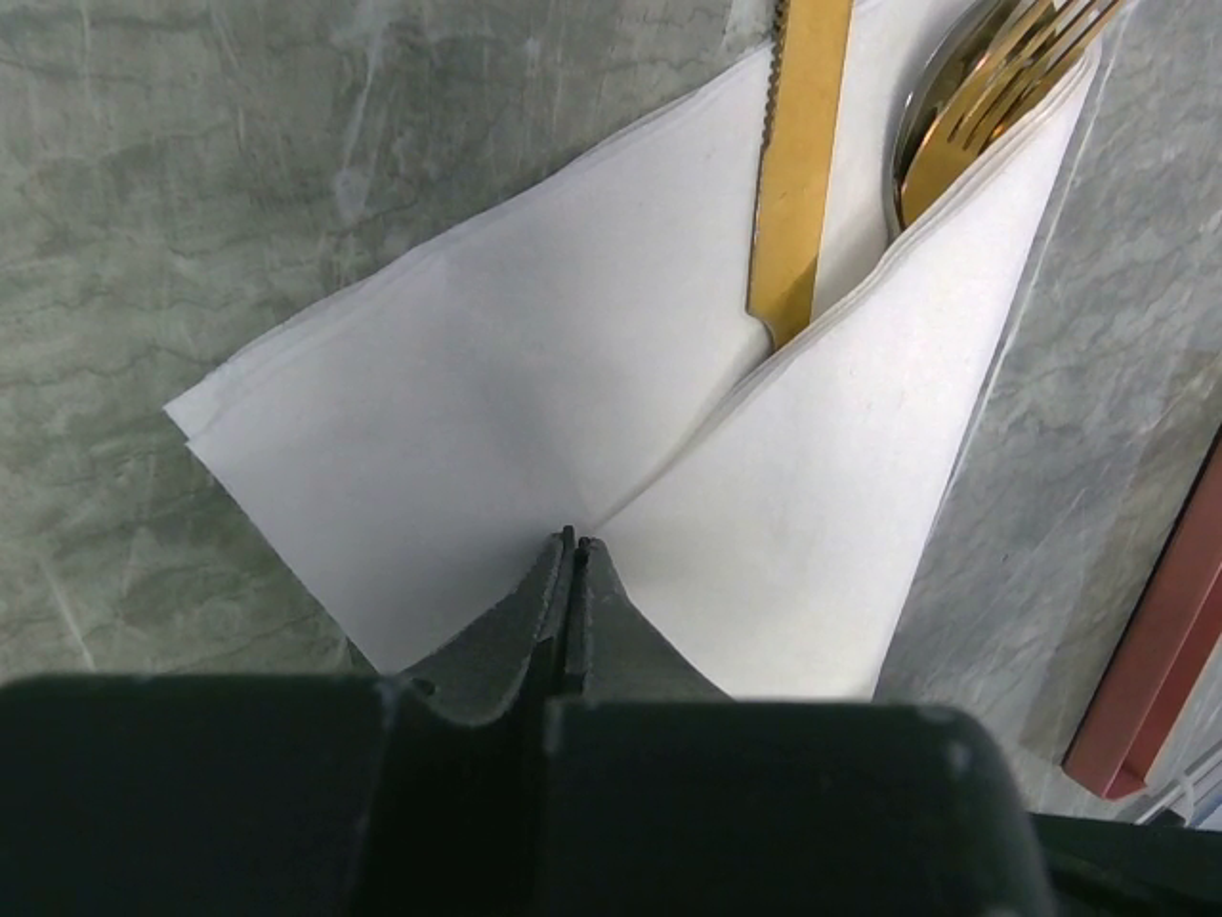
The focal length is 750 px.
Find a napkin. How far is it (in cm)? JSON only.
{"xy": [554, 367], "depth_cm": 13.6}
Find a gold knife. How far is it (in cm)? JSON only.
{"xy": [812, 27], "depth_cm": 14.0}
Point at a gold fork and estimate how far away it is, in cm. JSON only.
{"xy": [1051, 37], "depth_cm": 15.6}
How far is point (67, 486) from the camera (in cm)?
10.5
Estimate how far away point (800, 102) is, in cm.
14.3
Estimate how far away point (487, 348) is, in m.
0.129
